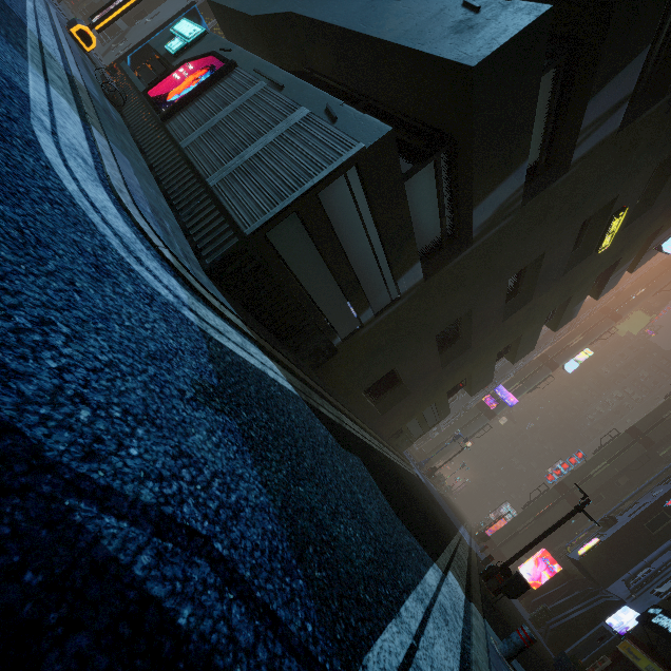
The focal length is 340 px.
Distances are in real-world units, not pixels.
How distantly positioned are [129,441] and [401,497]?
7.04 metres

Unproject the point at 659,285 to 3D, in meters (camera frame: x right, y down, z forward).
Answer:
(36.75, -5.67, 38.10)

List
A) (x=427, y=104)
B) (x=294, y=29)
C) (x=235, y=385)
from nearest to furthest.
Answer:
1. (x=235, y=385)
2. (x=427, y=104)
3. (x=294, y=29)

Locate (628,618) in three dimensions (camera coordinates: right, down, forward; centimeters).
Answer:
(1200, 1160, 1375)

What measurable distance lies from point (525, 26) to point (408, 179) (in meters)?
2.60

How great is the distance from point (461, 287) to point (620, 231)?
29.8 ft

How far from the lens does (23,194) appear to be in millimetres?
2094

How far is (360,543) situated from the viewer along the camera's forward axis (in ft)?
10.3

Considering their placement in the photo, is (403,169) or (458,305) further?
(458,305)

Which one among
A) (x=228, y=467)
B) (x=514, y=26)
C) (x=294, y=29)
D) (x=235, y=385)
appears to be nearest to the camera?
(x=228, y=467)

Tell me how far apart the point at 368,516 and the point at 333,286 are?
420 cm

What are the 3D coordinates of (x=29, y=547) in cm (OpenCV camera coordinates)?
(-81, 56, 90)

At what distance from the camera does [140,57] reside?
16703mm

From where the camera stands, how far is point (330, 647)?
1.72 metres

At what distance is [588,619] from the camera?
49.7 ft

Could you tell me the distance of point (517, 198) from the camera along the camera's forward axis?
7983mm

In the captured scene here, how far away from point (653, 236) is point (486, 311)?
12.4 m

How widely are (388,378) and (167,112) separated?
33.6ft

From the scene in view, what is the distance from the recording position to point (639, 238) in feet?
50.5

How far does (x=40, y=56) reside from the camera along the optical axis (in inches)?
213

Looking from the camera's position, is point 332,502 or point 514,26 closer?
point 332,502

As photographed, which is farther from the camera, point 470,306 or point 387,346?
point 470,306

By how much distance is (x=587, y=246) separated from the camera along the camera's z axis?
13310 mm
